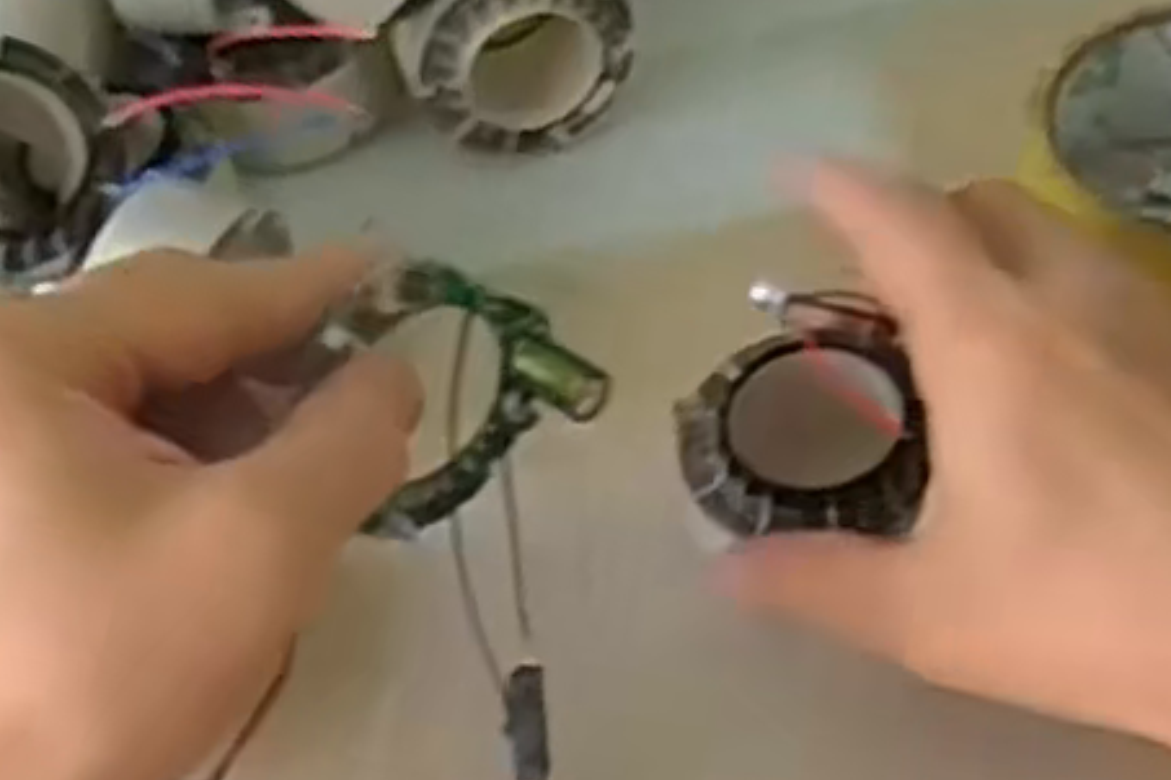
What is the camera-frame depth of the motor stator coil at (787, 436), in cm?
39.1
